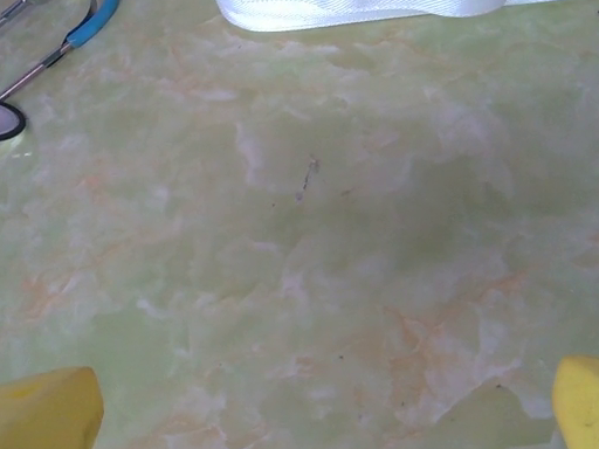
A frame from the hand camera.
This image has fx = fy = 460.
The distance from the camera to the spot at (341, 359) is 21.3 centimeters.
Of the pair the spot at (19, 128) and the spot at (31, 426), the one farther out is the spot at (19, 128).
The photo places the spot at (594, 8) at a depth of 23.6 centimeters.
